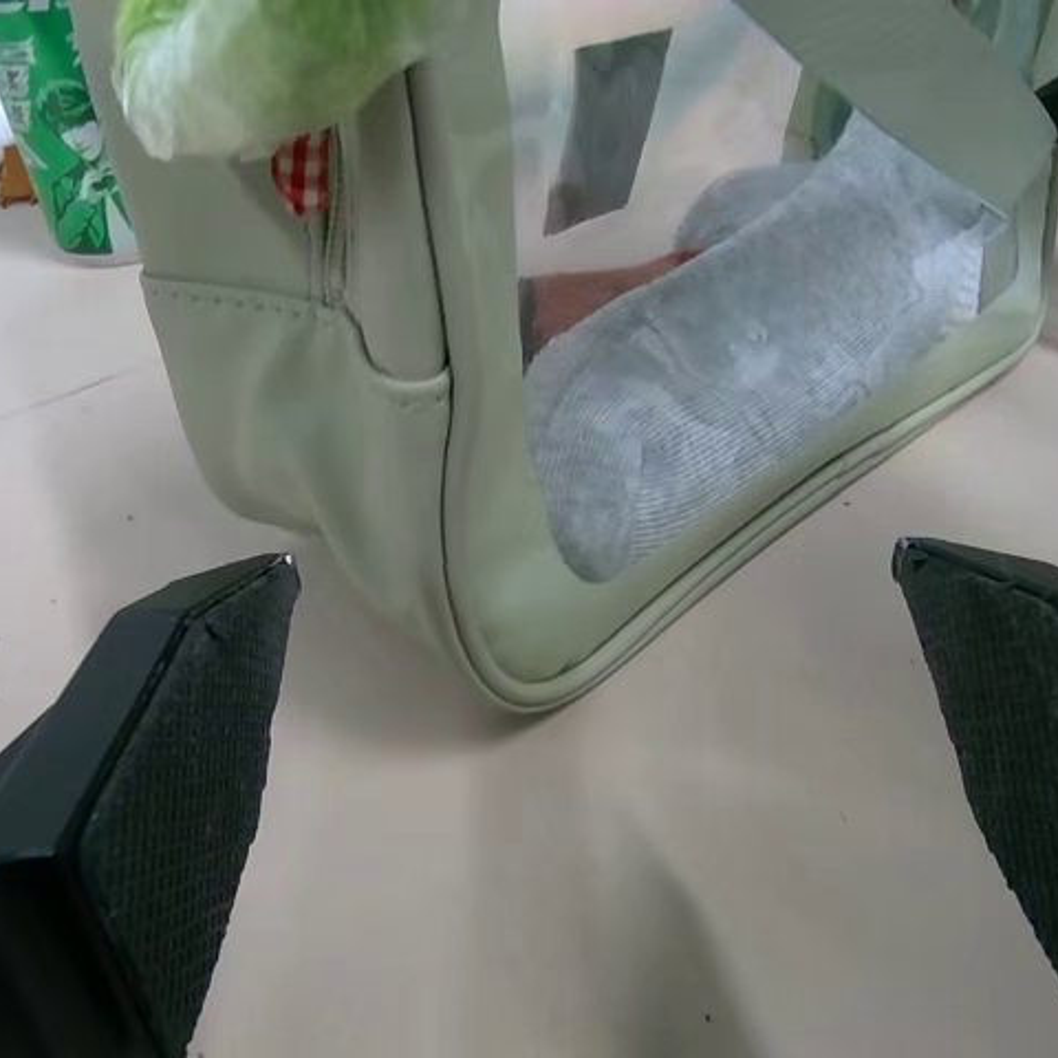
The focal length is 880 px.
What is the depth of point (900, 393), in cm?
22.6
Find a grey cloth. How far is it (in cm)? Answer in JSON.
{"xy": [666, 402], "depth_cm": 18.5}
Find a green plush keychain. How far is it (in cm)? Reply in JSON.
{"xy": [230, 78], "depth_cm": 9.0}
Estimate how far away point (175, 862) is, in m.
0.068
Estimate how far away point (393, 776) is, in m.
0.161
